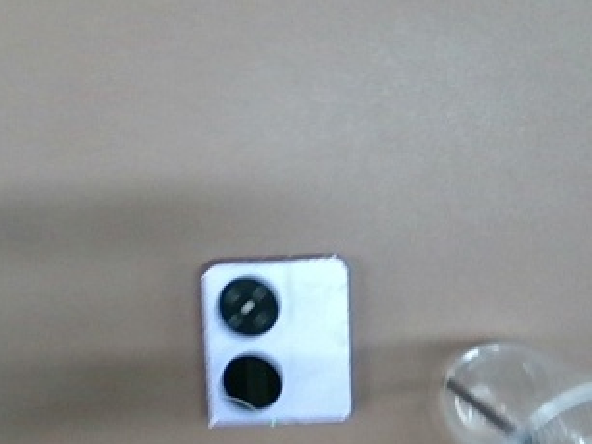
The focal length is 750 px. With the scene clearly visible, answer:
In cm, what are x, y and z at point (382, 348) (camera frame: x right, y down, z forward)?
(4.6, 6.7, 39.5)

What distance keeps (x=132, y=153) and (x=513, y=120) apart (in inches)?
7.73

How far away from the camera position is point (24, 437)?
387 mm

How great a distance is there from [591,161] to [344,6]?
151 mm

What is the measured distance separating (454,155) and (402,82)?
4.6 cm

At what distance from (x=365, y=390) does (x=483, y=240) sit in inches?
3.99

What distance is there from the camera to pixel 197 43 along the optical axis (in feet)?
1.244

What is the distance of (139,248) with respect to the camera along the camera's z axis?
38.5 centimetres

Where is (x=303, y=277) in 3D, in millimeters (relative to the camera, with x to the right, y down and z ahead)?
(4, 28, 383)

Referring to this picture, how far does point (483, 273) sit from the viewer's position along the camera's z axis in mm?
395

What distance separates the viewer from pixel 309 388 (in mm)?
384

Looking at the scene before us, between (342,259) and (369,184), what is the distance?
1.63 inches

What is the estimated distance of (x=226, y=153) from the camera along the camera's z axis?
15.12 inches

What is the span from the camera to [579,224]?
39.5 cm

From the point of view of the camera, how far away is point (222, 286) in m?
0.379

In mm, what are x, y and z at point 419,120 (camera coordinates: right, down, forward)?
(63, -52, 388)

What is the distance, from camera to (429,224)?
0.392 m

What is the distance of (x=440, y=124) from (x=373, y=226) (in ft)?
0.205
